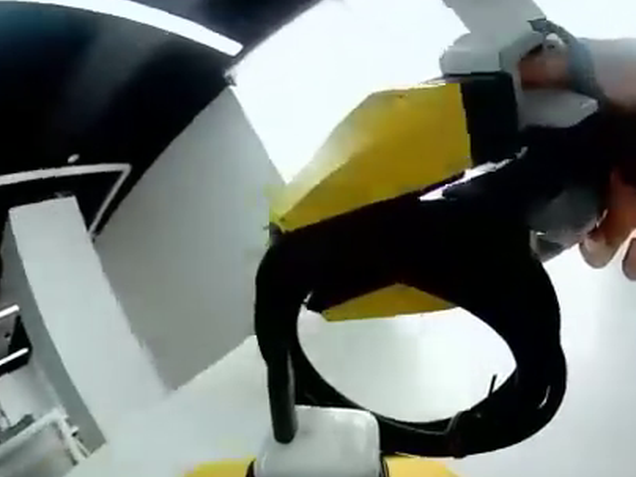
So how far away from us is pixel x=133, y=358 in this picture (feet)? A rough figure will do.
10 ft

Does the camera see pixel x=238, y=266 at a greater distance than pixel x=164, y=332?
no

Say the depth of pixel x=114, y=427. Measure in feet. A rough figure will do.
8 ft

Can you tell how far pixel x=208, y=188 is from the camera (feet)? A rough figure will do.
9 ft

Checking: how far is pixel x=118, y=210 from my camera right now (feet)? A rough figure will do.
11 ft

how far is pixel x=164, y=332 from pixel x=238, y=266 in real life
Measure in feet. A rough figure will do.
5 ft

